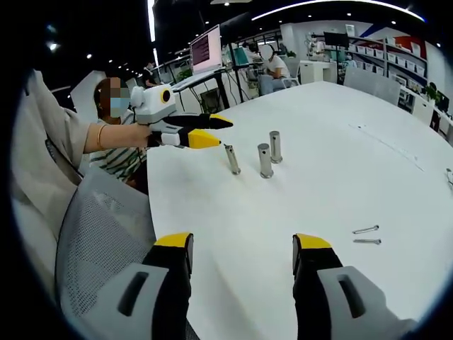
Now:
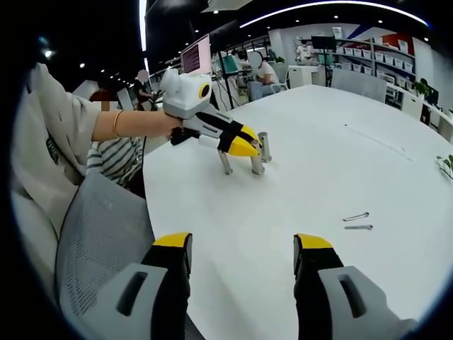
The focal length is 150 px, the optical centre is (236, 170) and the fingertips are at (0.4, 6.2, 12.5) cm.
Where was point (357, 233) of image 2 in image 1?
[366, 246]
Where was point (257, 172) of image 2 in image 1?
[266, 173]
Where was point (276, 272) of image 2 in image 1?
[276, 273]
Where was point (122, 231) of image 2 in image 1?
[123, 230]
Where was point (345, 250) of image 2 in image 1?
[352, 260]
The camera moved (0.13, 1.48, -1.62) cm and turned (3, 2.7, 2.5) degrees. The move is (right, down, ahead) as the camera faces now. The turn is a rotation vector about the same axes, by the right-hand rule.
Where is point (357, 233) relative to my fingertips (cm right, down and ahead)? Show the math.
Match in image 1: (366, 246)
Lens distortion: too large to triangulate
Depth by eye: about 15.2 cm
Right of the camera: about 18.0 cm
Down from the camera: about 9.3 cm
From the fingertips = (right, down, depth) - fingertips = (18.0, 9.3, 15.2) - (0.4, 6.2, 12.5) = (17.6, 3.1, 2.7) cm
Between the fingers? no
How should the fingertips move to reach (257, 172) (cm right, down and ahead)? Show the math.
Match in image 1: (266, 173)
Lens distortion: small
With the camera's turn undone = (266, 173) rotated by (-3, -2.7, -2.5) degrees = (259, 180)
Disparity in y = 180 - 172 = 8 px, too small to triangulate
Depth by eye: about 29.4 cm
Right of the camera = (x - centre x) * depth / focal length = (257 - 236) * 29.4 / 150 = 4.1 cm
Down from the camera = (y - centre y) * depth / focal length = (172 - 170) * 29.4 / 150 = 0.4 cm
From the fingertips = (right, down, depth) - fingertips = (4.1, 0.4, 29.4) - (0.4, 6.2, 12.5) = (3.7, -5.8, 16.9) cm
Between the fingers? no
